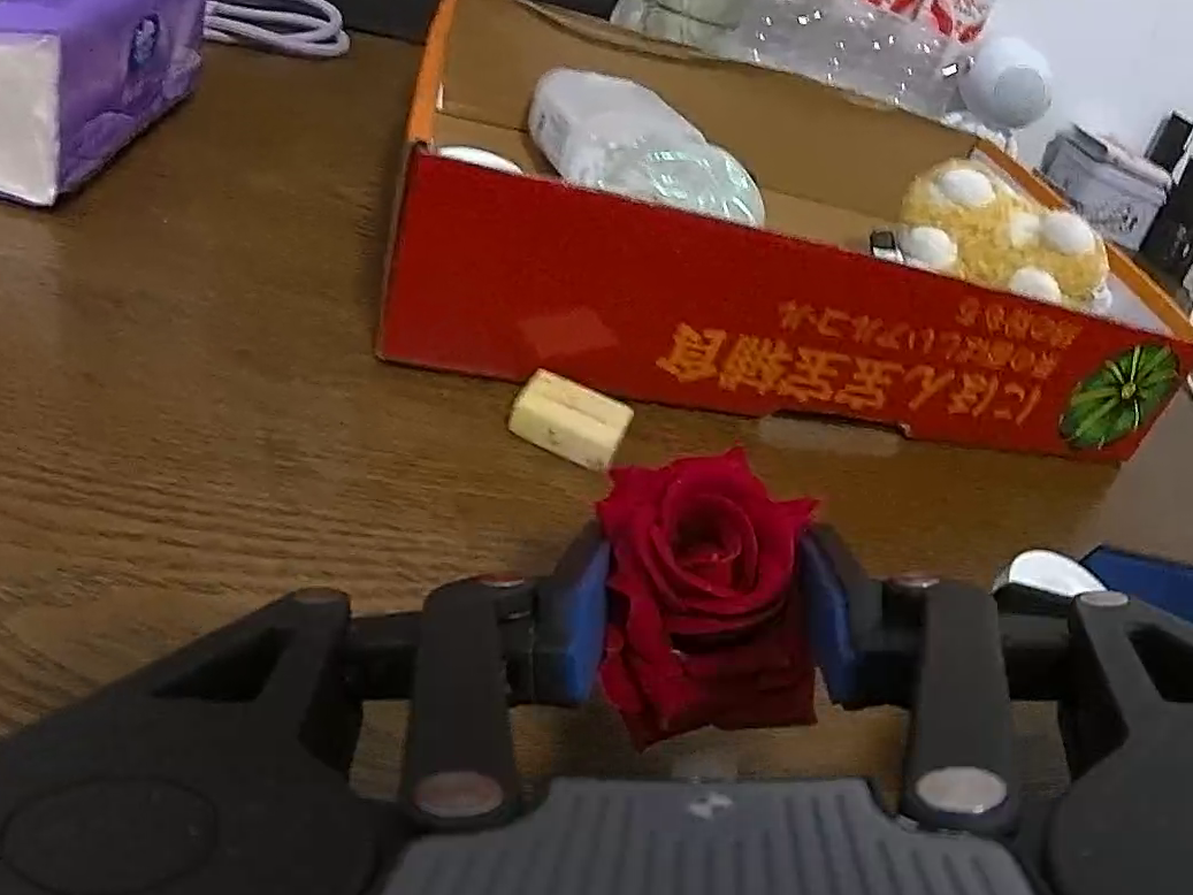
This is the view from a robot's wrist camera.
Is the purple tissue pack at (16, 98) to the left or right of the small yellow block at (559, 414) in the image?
left

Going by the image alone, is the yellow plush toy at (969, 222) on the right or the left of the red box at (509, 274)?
right

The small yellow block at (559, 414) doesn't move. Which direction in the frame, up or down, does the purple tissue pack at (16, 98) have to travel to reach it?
down

